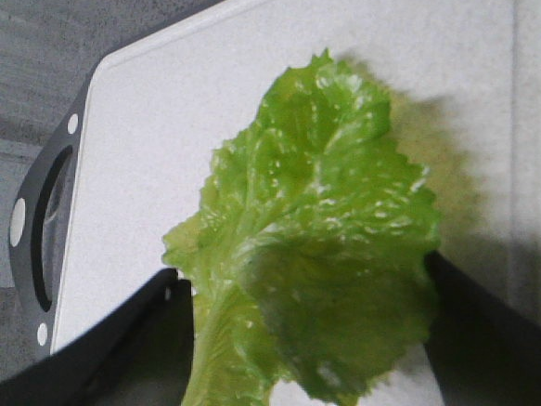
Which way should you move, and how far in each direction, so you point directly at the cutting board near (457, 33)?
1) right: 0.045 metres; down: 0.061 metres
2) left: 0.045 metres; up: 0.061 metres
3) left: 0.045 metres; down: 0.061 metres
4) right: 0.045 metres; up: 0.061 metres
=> 4)
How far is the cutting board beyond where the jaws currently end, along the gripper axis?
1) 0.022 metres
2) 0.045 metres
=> 2)
